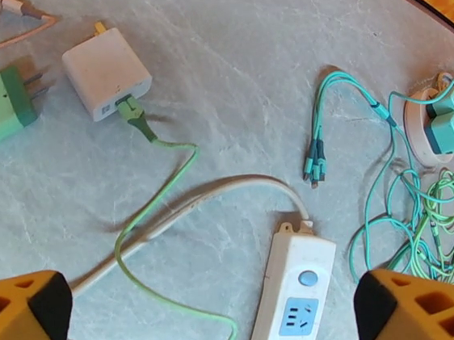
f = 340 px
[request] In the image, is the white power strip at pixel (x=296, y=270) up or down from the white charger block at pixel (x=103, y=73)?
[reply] down
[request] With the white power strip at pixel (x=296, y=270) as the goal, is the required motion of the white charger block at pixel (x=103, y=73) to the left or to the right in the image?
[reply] right
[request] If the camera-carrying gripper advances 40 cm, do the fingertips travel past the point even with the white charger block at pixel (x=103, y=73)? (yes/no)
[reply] yes
